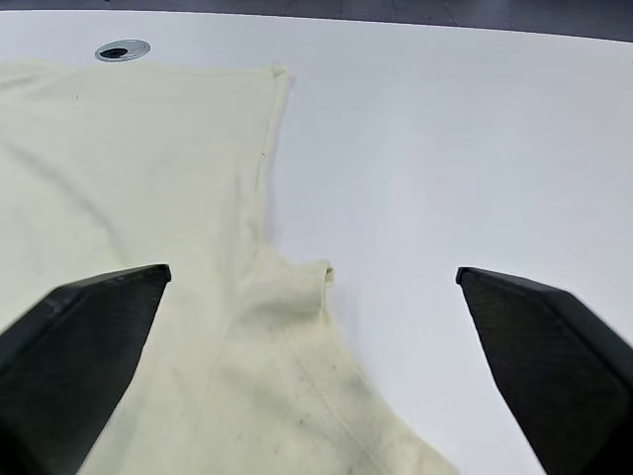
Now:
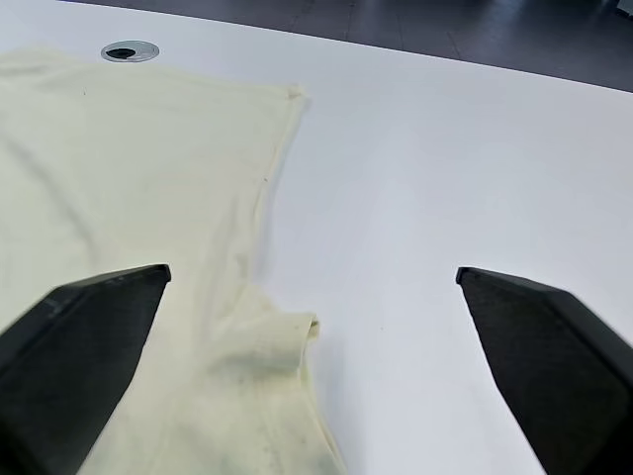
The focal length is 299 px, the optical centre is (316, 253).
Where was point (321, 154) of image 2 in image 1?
[314, 131]
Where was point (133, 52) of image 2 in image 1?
[125, 51]
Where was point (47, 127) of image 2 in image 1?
[52, 129]
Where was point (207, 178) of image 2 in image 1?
[204, 163]
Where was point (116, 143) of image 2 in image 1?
[117, 139]
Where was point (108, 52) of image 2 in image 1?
[102, 53]
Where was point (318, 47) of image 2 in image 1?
[306, 26]
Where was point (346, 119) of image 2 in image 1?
[337, 94]
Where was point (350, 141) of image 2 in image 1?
[341, 115]
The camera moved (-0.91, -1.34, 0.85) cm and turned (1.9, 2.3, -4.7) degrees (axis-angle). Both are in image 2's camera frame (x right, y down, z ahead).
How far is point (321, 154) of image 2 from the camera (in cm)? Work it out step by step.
Same point in image 1: (314, 131)
Lens distortion: small
Without the rotation = (314, 131) rotated by (-1.9, -2.3, 4.7) degrees = (312, 142)
Shift in y = 142 − 154 = -12 px
Pixels from centre = 142 − 253 = -111 px
Depth = (focal length × move down − pixels from centre × move ahead) ÷ shift = (299 × (-1.34) − (-111) × 0.85) ÷ (-12) = (-400.66 − (-94.35)) ÷ (-12) = -306.31 ÷ (-12) = 25.5 cm
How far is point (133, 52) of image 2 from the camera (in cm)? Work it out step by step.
Same point in image 1: (125, 51)
Lens distortion: small
Without the rotation = (125, 51) rotated by (-1.9, -2.3, 4.7) degrees = (129, 45)
Shift in y = 45 − 52 = -7 px, too small to triangulate
Estimated depth ≈ 34.2 cm
